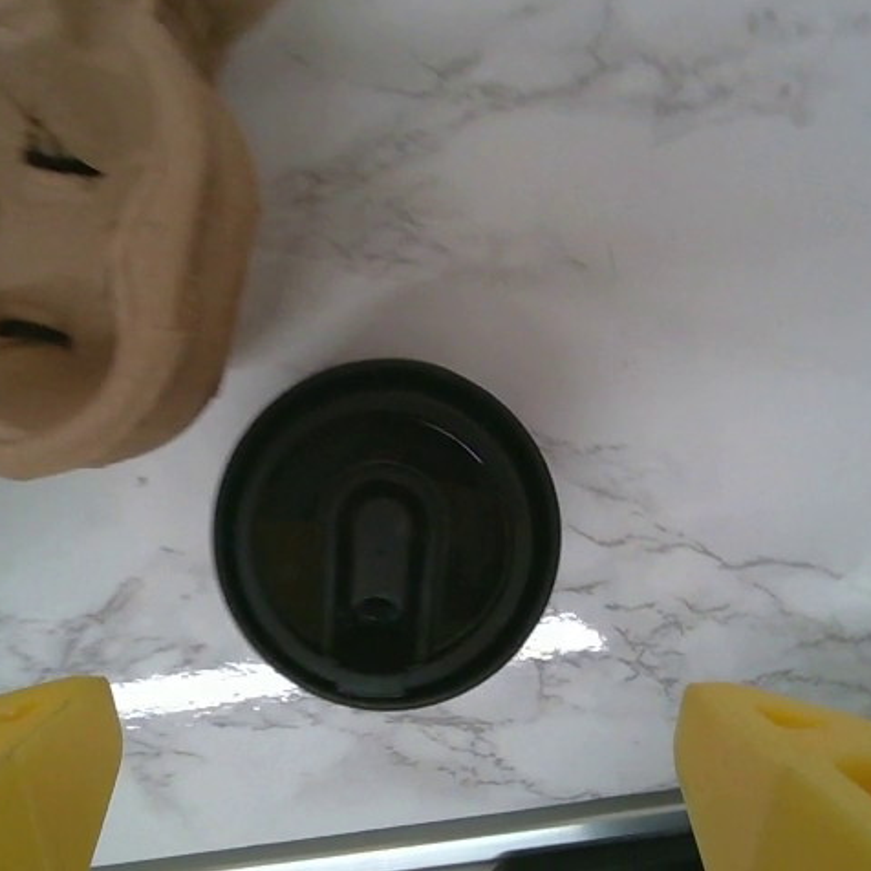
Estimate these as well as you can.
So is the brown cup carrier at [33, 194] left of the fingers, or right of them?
left
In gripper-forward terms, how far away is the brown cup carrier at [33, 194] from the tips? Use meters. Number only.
0.128
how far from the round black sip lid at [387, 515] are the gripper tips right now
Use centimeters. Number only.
8.3
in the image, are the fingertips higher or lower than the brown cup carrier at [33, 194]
lower
